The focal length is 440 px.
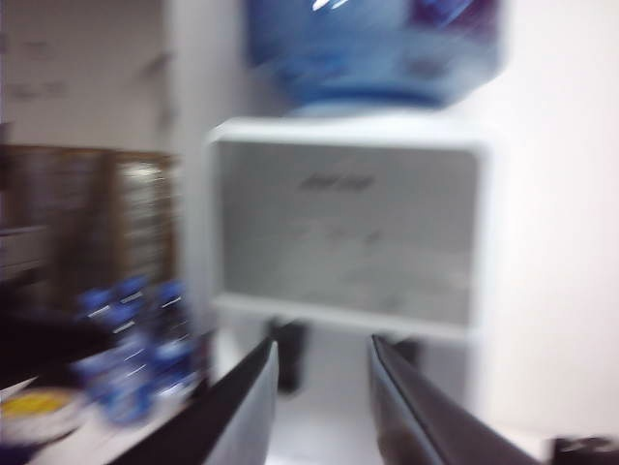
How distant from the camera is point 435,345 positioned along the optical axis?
1.190 feet

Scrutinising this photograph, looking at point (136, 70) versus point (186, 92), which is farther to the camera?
point (136, 70)

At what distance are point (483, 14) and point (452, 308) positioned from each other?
0.242 metres

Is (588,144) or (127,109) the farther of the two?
(127,109)

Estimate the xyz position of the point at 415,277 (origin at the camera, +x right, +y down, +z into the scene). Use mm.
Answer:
(81, 37, 355)

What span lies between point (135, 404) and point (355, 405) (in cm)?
30.9

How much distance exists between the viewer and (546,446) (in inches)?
22.49

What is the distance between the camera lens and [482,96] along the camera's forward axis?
1.791ft

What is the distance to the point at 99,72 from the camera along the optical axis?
222.5 cm

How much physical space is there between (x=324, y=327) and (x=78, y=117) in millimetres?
2356

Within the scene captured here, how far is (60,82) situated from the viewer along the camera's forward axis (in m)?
2.285

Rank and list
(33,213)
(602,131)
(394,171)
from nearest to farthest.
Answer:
(394,171)
(602,131)
(33,213)

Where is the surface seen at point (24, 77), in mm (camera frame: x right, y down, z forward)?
(-1537, -816, 2330)

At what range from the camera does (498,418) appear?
59.9cm

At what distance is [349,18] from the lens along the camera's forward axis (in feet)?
1.161

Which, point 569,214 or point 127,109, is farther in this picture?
point 127,109

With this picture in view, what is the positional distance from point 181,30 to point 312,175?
0.355 m

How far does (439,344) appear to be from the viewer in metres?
0.362

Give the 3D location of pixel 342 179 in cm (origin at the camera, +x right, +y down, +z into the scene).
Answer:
(2.2, -4.2, 35.4)

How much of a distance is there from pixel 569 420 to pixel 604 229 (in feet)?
0.835

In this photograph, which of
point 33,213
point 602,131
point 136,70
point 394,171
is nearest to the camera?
point 394,171

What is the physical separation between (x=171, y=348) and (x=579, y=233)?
0.565 meters

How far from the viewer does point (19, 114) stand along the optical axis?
2.363 meters
